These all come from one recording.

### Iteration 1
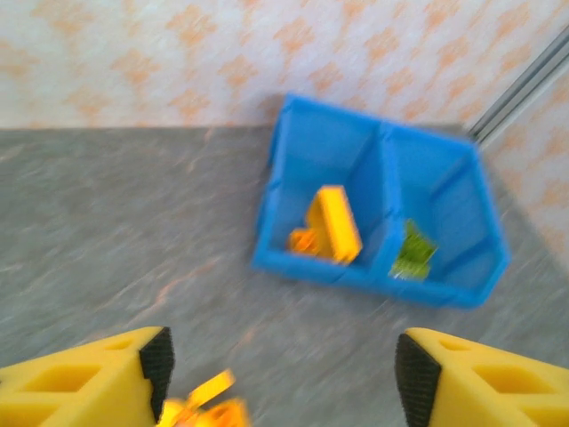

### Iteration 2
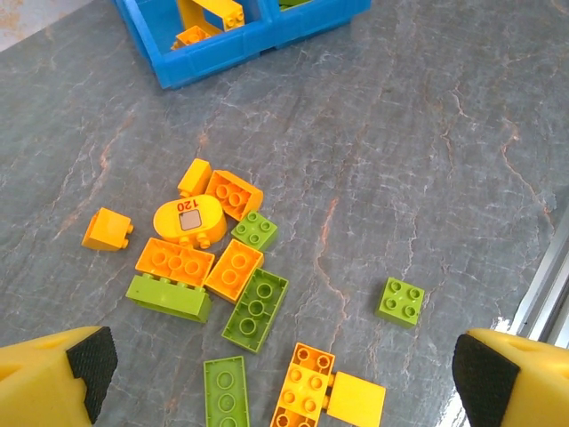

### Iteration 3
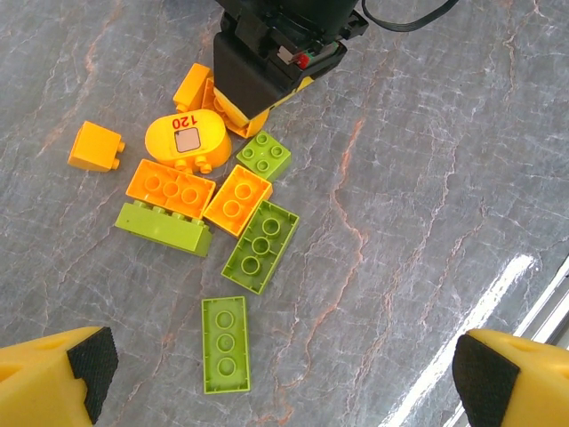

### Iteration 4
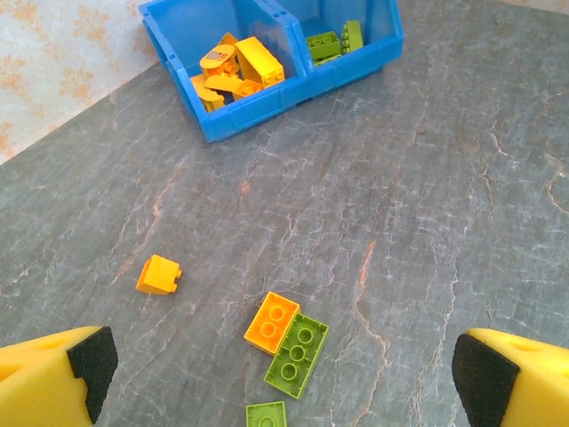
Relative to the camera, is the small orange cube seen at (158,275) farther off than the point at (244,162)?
No.

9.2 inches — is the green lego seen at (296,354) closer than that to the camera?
No.

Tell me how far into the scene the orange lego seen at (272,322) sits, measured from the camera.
12.4 inches.

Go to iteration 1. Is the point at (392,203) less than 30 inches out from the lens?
Yes.

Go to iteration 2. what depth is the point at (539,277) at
12.6 inches.

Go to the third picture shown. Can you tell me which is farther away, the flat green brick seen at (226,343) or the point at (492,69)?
The point at (492,69).

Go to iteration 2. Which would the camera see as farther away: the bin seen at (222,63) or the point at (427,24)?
The point at (427,24).

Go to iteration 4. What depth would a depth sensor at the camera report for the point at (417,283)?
13.3 inches.

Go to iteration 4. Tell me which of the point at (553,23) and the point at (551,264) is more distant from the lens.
The point at (553,23).

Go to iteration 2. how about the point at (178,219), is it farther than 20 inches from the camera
No.

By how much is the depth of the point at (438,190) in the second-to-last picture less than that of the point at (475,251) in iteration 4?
2.6 inches.

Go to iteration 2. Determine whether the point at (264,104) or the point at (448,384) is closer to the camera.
The point at (448,384).

